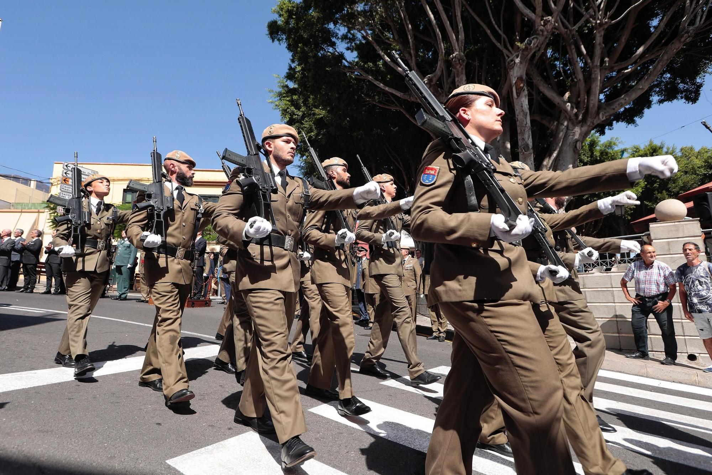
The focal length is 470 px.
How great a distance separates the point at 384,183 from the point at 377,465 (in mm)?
3949

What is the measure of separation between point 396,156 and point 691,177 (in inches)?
852

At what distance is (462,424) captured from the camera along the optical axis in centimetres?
227

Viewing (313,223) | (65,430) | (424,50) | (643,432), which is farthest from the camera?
(424,50)

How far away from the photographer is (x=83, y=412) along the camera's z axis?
135 inches

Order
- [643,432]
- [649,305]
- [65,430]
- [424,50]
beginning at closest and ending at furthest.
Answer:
[65,430], [643,432], [649,305], [424,50]

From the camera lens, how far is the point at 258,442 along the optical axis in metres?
3.07

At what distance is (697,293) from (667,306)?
0.79 metres

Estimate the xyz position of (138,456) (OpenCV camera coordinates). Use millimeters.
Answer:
(-1253, 1260, 2711)

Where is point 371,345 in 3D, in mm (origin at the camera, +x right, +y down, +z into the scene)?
(181, 1268, 5520)

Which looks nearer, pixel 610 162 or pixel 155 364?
pixel 610 162

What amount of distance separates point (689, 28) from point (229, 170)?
10752 mm

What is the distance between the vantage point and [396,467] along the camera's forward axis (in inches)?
109

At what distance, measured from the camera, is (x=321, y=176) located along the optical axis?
5.68 m

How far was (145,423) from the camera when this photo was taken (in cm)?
330

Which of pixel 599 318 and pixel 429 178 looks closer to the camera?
pixel 429 178

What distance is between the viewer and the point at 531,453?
1907 millimetres

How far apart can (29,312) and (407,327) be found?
26.4 ft

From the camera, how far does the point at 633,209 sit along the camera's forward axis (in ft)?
84.8

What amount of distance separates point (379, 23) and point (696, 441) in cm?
1220

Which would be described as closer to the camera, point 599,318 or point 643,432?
point 643,432

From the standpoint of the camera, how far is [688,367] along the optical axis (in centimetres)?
707

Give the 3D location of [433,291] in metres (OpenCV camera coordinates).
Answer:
(0.37, 0.26, 2.24)
